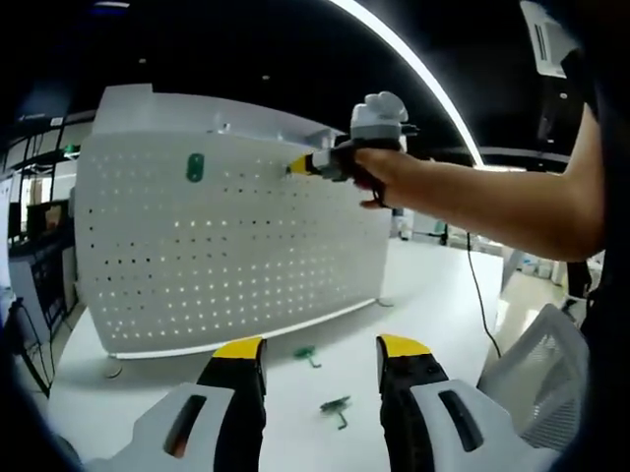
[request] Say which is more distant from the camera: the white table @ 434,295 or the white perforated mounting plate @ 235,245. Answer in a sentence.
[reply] My answer is the white table.
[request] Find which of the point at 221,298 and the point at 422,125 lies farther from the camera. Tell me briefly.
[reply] the point at 422,125
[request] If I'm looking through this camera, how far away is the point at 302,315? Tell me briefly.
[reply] 43 cm or so.
